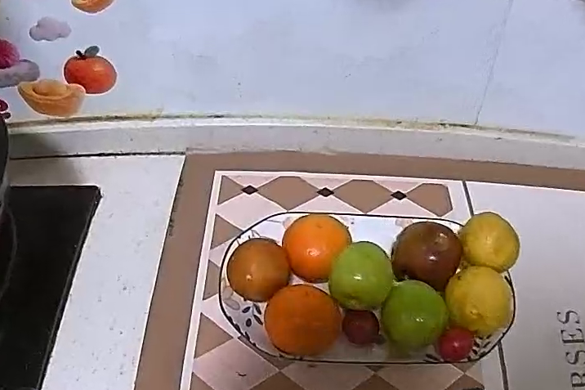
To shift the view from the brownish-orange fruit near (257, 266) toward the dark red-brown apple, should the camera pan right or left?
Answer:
right
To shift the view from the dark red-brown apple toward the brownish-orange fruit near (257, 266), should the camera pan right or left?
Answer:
left
